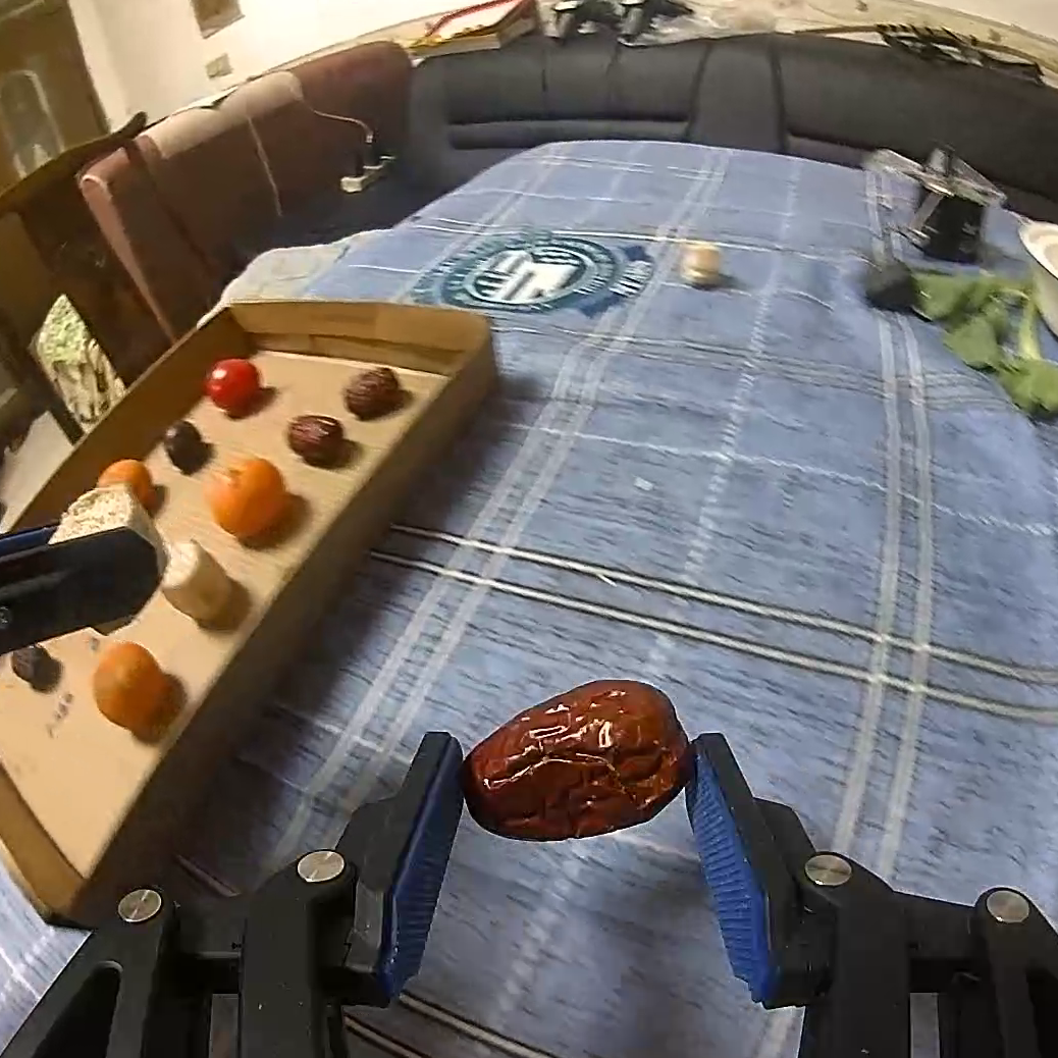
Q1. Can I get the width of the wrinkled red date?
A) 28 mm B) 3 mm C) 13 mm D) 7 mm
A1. A)

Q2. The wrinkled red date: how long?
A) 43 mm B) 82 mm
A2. A)

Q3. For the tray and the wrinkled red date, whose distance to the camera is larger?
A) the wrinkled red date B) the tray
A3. B)

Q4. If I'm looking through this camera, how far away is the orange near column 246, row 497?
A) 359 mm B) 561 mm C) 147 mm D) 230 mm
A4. D)

